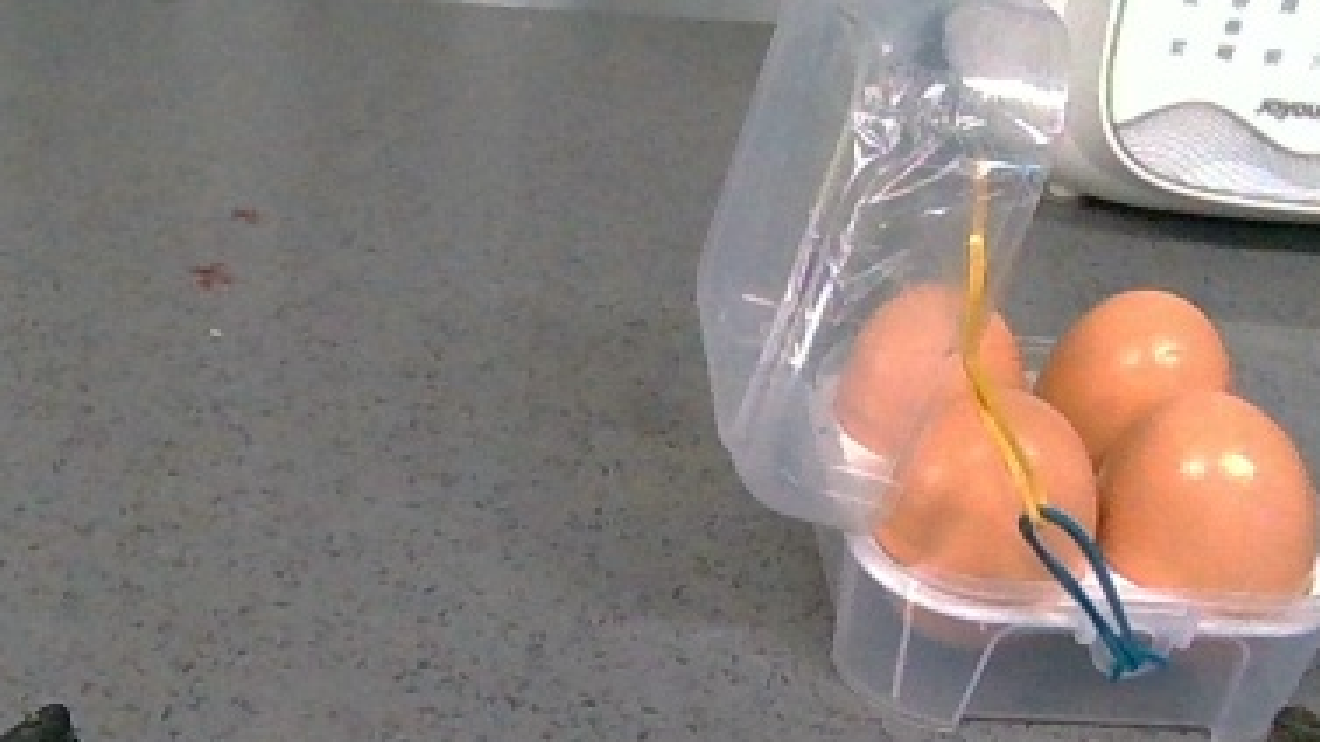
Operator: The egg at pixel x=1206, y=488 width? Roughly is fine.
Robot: about 4 cm
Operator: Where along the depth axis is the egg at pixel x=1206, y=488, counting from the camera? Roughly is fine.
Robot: about 26 cm
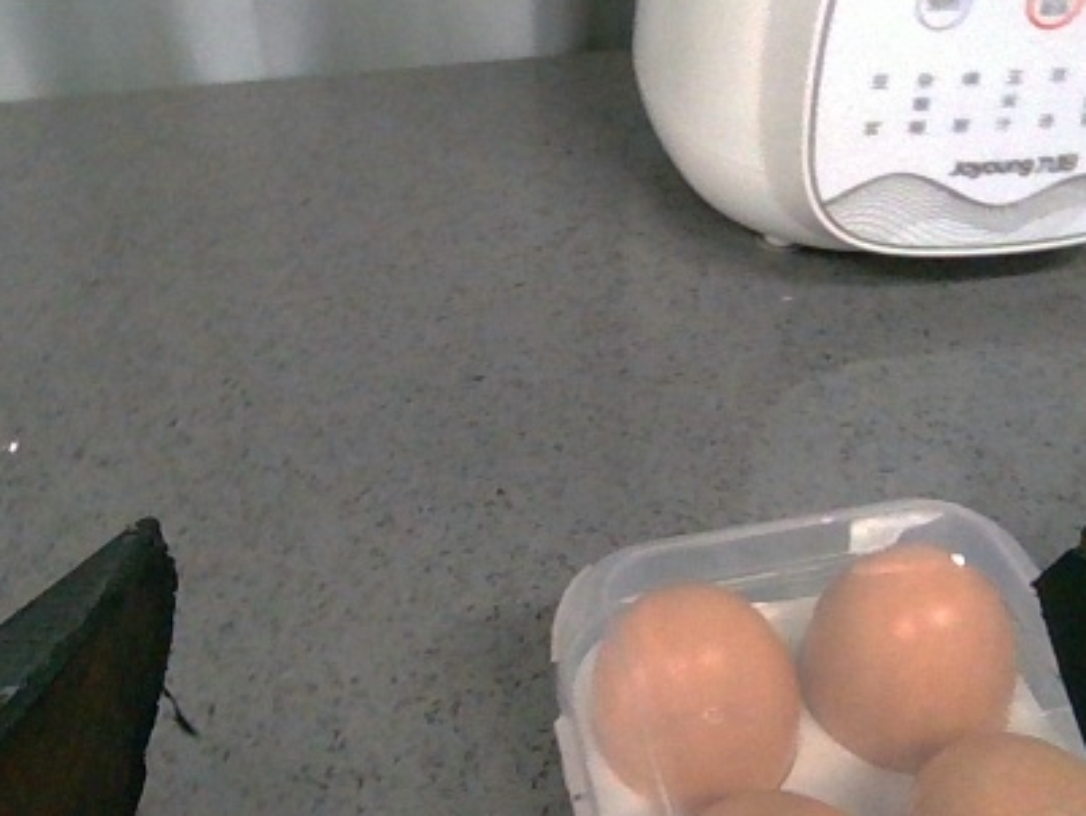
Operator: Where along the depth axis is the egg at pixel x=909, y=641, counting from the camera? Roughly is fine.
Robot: about 20 cm
